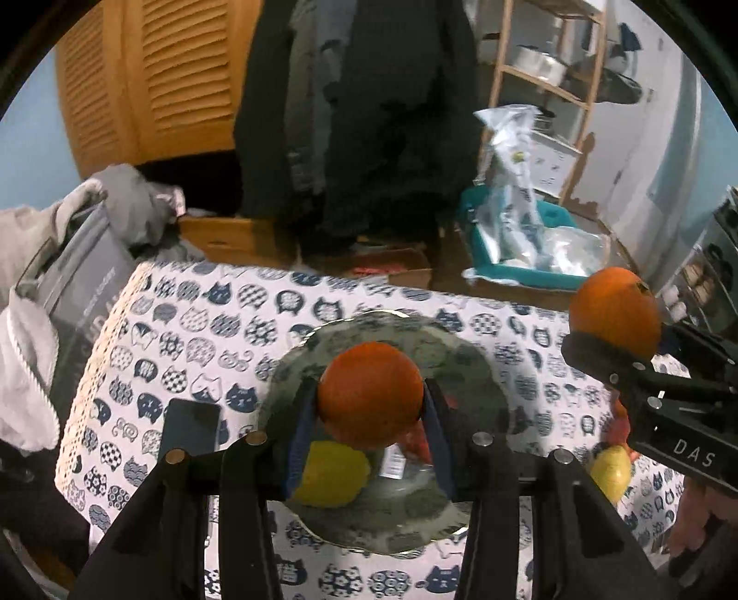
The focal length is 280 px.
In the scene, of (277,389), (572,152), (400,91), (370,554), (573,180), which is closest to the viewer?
(370,554)

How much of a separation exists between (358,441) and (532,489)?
0.070 m

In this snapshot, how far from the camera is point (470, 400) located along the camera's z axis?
0.942 feet

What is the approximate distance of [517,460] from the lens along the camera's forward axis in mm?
68

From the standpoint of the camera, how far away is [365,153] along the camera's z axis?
413 millimetres

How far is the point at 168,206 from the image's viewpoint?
59.0 cm

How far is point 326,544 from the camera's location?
0.204 meters

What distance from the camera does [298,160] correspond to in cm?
46.1

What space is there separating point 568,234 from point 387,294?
45.6 centimetres

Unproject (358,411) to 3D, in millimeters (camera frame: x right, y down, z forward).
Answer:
(-3, 38, 102)

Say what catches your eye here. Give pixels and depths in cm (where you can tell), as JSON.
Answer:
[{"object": "small orange", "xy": [371, 395], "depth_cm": 10.3}, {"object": "glass plate", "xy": [406, 342]}, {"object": "cat-print tablecloth", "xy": [194, 323], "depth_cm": 32.7}, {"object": "lemon", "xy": [330, 476], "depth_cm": 20.6}]

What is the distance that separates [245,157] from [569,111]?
3.646 feet

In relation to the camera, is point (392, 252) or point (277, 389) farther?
point (392, 252)

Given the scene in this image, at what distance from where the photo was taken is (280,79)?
341mm

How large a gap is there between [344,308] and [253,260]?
1.805ft

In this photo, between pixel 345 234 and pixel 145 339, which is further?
pixel 345 234

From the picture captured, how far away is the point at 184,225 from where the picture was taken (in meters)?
0.694

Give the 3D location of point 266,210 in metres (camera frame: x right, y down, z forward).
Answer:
(-0.207, -0.208, 0.535)
